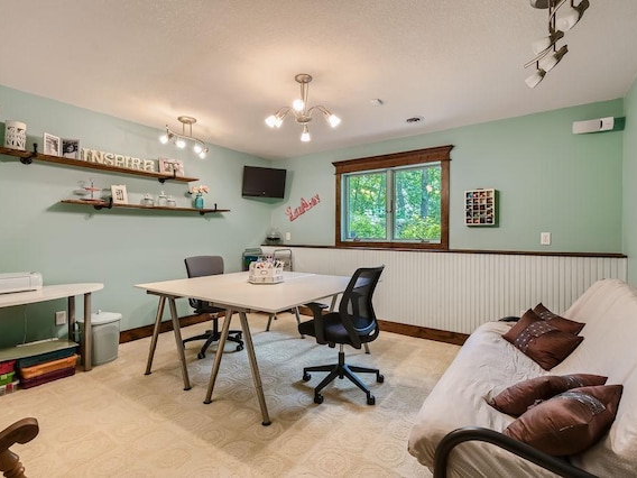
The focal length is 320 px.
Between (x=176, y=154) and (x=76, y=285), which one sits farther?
(x=176, y=154)

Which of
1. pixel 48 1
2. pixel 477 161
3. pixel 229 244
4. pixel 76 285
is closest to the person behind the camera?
pixel 48 1

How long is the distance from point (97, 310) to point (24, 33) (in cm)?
251

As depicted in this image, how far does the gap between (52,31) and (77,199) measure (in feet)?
5.58

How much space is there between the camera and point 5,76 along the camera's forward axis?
2632 millimetres

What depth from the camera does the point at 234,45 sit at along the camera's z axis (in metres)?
2.14

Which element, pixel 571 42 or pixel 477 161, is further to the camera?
pixel 477 161

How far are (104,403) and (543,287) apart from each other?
3881mm

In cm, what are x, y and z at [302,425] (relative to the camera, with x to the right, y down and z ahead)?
(-10, 119, 206)

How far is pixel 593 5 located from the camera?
175cm

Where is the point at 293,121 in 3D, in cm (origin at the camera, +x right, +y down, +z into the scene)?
(-29, -133, 364)

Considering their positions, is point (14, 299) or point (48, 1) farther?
point (14, 299)

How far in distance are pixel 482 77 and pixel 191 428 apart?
3.32 meters

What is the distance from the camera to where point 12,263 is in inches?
114

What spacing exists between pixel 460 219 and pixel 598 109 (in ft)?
5.13

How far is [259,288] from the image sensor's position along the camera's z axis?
260 centimetres

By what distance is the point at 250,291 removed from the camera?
8.15 ft

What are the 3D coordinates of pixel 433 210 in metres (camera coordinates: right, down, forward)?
(1.44, -0.36, 4.02)

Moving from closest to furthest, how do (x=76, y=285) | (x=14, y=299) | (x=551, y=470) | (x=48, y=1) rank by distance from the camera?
(x=551, y=470), (x=48, y=1), (x=14, y=299), (x=76, y=285)

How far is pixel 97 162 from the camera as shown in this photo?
130 inches

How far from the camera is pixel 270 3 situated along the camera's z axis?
1.76 m

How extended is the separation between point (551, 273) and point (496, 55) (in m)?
2.07

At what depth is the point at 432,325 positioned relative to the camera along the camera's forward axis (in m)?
3.76
